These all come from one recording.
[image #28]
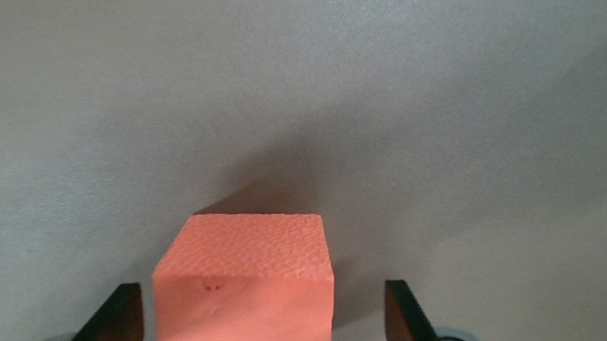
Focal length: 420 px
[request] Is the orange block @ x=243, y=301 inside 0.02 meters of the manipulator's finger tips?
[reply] No
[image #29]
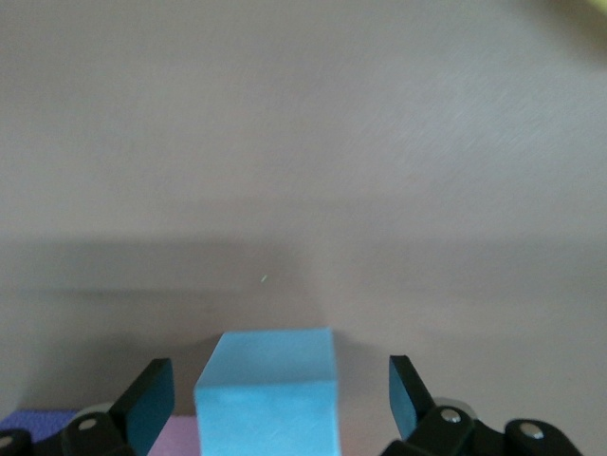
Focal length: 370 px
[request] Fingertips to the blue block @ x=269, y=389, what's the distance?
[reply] About 0.027 meters
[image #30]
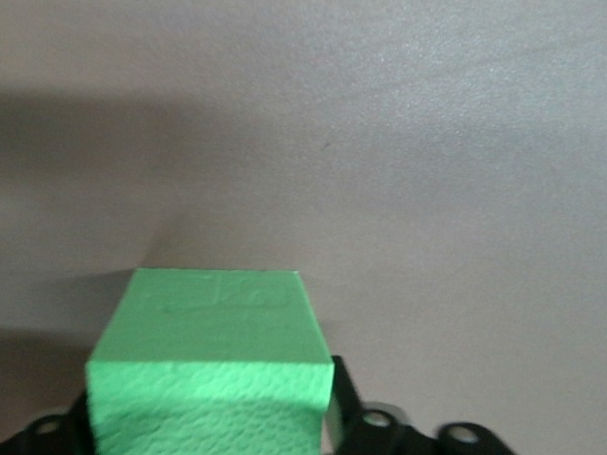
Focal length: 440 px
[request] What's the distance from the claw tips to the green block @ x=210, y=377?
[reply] About 0.061 meters
